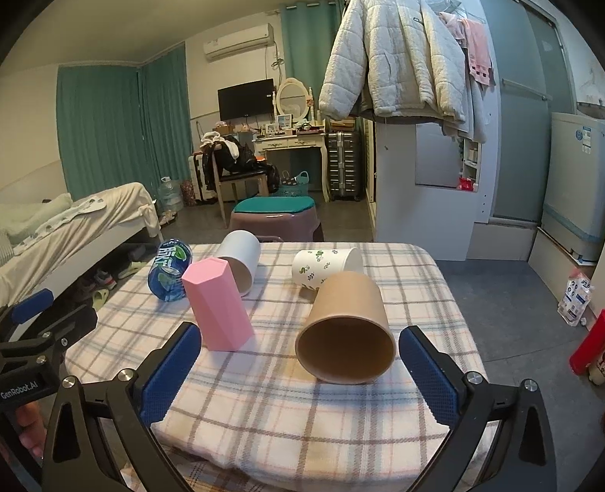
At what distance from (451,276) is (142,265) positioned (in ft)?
6.656

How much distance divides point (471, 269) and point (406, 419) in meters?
1.367

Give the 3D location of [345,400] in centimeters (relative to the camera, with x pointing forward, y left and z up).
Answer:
(18.3, -4.0, -14.1)

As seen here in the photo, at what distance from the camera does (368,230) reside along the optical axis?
1.764 metres

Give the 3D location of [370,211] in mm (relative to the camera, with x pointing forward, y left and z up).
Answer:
(1848, -548, 280)

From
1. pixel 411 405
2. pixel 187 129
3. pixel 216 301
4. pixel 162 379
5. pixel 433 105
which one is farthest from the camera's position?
pixel 187 129

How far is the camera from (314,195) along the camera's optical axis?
2.580 meters

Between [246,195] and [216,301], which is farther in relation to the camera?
[246,195]

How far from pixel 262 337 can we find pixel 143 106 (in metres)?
4.180

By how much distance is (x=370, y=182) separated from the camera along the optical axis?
2044 millimetres

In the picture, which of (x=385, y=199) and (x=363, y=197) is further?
(x=363, y=197)

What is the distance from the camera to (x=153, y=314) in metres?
0.305

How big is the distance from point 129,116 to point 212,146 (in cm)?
242.3

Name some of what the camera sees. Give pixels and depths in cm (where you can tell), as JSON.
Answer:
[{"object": "leaf-print cup", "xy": [325, 266], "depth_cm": 29.3}, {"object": "brown paper cup", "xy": [347, 331], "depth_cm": 25.2}, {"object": "pink faceted cup", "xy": [218, 306], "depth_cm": 22.5}, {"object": "white cup", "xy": [241, 265], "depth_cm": 31.6}, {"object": "blue water bottle", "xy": [169, 273]}]

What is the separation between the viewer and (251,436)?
0.152m

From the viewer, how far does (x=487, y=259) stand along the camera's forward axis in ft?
4.024

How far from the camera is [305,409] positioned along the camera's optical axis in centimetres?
17.9

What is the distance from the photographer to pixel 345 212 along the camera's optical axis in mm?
2122
